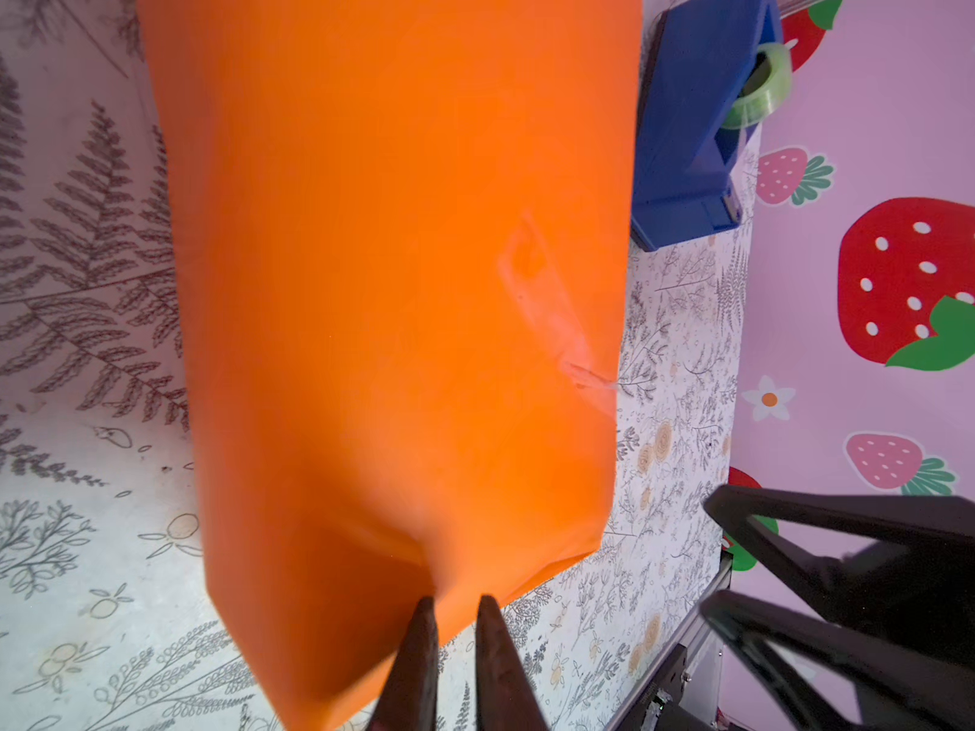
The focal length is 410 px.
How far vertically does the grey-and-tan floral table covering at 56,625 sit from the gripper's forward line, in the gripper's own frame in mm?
Down by 22 mm
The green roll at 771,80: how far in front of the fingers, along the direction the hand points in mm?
252 mm
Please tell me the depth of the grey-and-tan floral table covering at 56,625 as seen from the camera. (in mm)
116 mm
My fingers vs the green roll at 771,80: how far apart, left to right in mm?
Right by 204 mm
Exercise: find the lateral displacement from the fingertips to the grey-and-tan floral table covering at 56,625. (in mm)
Left by 114 mm
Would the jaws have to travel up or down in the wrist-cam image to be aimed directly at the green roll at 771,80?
Up
